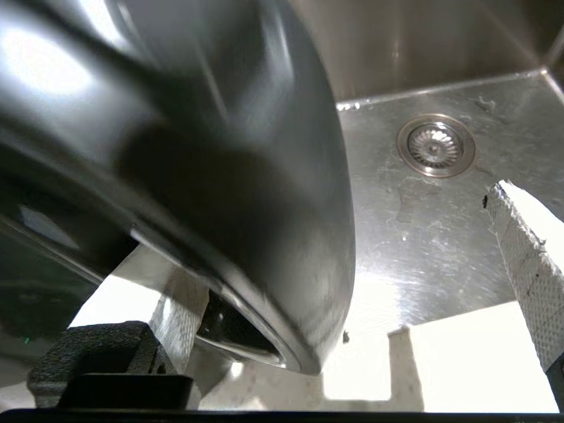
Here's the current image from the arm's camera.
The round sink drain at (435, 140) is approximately 12 centimetres in width.
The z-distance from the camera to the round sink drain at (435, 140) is 58 centimetres.
